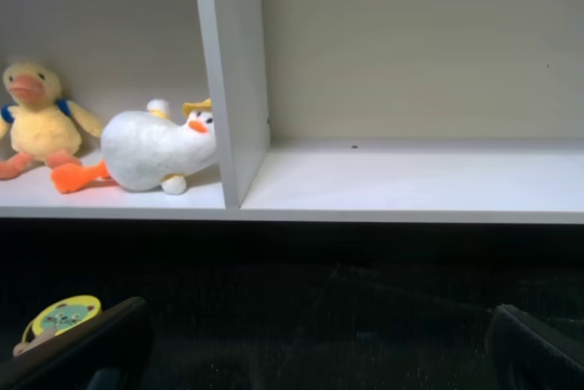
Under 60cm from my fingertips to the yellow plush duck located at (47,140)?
Yes.
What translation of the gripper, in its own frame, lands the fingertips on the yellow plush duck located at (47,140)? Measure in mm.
Left: 312mm; down: 55mm; forward: 298mm.
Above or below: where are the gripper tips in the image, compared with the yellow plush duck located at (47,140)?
Below.
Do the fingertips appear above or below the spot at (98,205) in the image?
Below.
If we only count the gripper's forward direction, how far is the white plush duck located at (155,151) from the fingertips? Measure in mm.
Approx. 234mm.
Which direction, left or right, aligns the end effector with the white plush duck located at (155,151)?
Left.
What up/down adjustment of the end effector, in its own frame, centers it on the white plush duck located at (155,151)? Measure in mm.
Down: 43mm.
